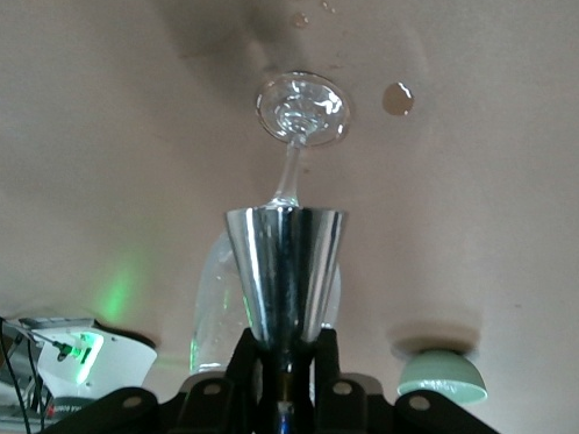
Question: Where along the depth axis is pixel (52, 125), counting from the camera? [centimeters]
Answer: 38.2

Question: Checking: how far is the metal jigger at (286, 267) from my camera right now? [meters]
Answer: 0.131

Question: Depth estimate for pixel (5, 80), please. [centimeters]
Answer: 34.8

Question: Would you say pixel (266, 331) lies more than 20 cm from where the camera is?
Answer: nope

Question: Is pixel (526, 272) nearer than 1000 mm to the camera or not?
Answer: yep

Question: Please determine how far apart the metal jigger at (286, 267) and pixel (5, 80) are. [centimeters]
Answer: 32.7

